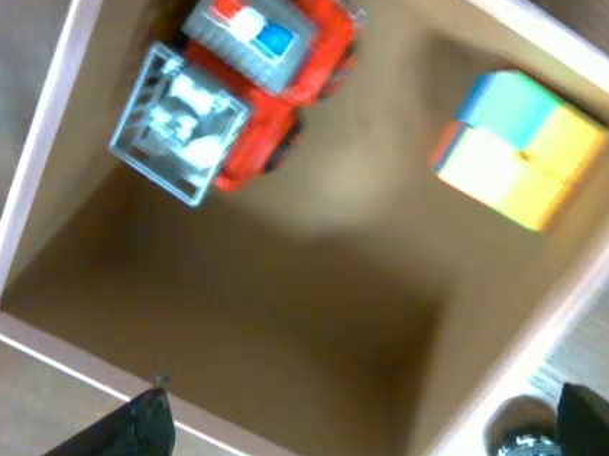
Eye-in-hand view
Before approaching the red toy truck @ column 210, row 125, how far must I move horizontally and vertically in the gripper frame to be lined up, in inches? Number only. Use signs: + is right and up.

[-2.1, 1.5]

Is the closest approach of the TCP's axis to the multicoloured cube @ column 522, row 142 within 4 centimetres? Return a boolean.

False

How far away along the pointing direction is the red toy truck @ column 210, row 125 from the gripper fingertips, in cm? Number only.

10.1

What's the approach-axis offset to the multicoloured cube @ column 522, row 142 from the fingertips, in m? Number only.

0.116

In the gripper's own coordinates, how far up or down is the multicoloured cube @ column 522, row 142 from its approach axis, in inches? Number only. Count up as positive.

1.1

